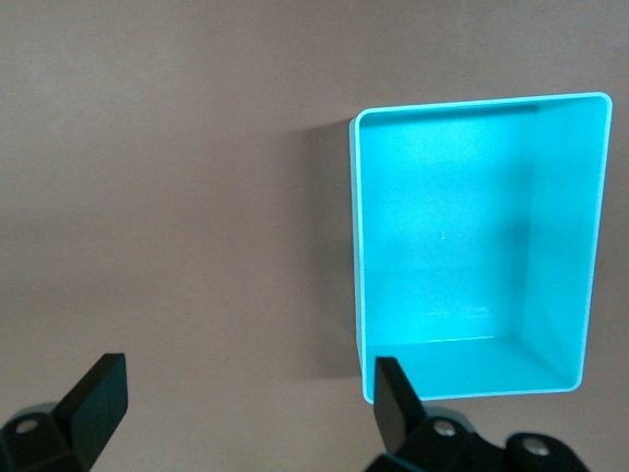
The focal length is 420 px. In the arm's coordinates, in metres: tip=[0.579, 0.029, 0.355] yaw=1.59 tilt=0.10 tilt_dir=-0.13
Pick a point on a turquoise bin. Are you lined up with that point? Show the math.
Turquoise bin: pixel (477, 196)
Where the gripper would land: (274, 198)
Gap right in the picture ≈ 0.249 m
Gap up in the picture ≈ 0.002 m
Picture right, in the arm's axes = (cos(yaw), sin(yaw)) = (cos(1.59), sin(1.59)) = (-0.019, 1.000)
Picture up, in the arm's axes = (-sin(yaw), cos(yaw)) = (-1.000, -0.019)
Move = gap right × picture right + gap up × picture up = 0.249 × (-0.019, 1.000) + 0.002 × (-1.000, -0.019) = (-0.007, 0.249) m
Goal = tip + move = (0.579, 0.029) + (-0.007, 0.249) = (0.572, 0.278) m
Length of the move = √((-0.007)² + 0.249²) = 0.249 m
Lined up (within 0.02 m)? 0.249 ≥ 0.02, so no
